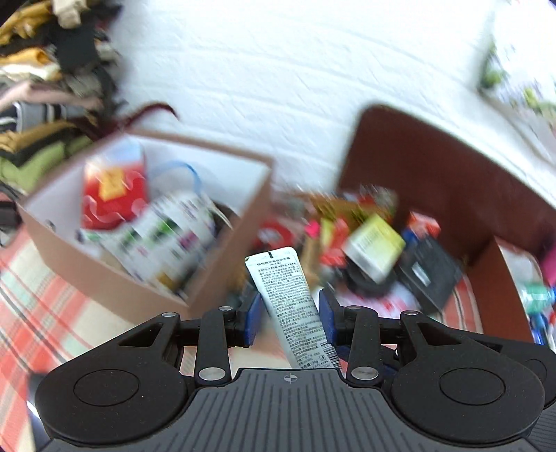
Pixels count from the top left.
(1) Point to a printed pouch.
Solution: (166, 240)
(2) How far is the red packet at (111, 195) from where the picture was taken? I need it in centimetres.
Solution: 30.0
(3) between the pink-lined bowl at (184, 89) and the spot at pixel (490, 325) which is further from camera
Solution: Not visible
(4) Estimate how far from the lens the brown tray at (434, 174) is. I need it in centimetres.
Solution: 38.8
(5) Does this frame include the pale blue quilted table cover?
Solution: No
